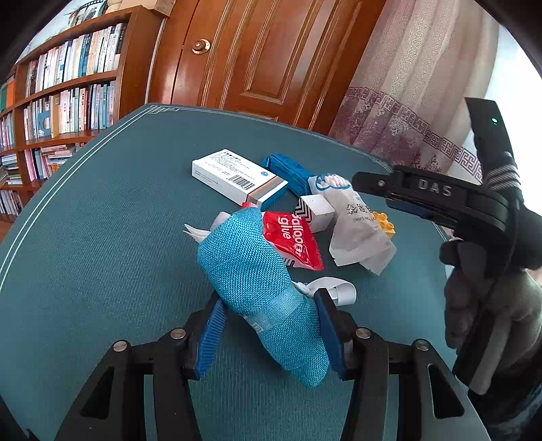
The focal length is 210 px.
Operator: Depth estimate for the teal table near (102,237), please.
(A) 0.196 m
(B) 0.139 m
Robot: B
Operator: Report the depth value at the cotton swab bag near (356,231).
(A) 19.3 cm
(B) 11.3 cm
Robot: A
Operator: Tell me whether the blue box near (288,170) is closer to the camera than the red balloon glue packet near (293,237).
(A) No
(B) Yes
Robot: A
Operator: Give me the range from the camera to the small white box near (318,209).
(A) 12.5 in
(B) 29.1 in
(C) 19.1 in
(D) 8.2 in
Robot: D
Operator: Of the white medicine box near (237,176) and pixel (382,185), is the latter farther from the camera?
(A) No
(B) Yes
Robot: A
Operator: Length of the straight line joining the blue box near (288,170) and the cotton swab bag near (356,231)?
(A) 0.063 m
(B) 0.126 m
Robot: B
